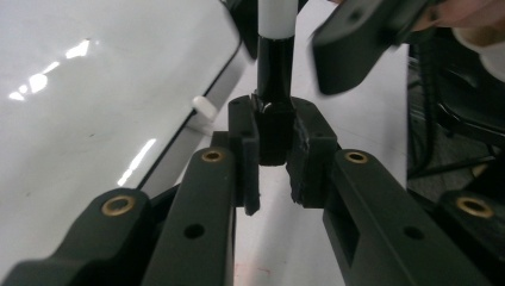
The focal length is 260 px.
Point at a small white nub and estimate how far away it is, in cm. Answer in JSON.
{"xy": [203, 104], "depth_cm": 20.7}
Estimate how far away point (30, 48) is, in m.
0.14
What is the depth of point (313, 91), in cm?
28.6
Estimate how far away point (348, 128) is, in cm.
26.4
